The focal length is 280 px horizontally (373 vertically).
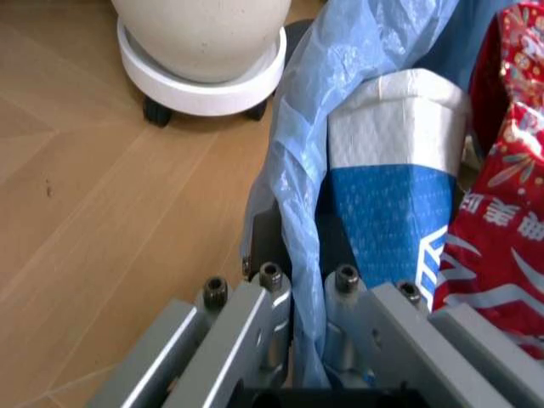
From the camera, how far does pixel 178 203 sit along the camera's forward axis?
56.6cm

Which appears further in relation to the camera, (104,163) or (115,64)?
(115,64)

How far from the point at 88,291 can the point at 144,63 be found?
0.354 metres

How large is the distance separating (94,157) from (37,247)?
172 millimetres

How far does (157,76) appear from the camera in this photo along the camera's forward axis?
0.569 metres

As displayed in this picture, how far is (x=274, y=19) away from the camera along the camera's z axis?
0.547 meters

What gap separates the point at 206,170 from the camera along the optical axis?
2.021 ft

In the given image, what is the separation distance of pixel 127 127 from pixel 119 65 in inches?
7.28

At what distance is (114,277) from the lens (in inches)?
18.86

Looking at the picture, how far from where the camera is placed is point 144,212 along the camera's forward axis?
0.546 m

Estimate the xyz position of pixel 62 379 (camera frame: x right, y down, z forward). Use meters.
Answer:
(-0.305, 0.193, 0.403)

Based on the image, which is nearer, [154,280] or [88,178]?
[154,280]

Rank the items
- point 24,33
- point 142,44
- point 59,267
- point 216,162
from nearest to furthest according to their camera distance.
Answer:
point 59,267, point 142,44, point 216,162, point 24,33

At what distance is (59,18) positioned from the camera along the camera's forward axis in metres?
0.782

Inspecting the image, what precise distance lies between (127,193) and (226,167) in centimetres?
20.9

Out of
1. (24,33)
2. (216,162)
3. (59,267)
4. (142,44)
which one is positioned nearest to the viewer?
(59,267)

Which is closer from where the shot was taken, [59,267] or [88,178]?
[59,267]

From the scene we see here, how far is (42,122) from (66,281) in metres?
0.319

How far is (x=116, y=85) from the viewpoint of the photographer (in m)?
0.696

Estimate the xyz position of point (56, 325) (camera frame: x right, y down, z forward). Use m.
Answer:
(-0.337, 0.144, 0.432)

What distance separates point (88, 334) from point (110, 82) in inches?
19.09

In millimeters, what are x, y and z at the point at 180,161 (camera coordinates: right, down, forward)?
(-199, -73, 616)

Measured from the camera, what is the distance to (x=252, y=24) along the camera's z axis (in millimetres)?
513
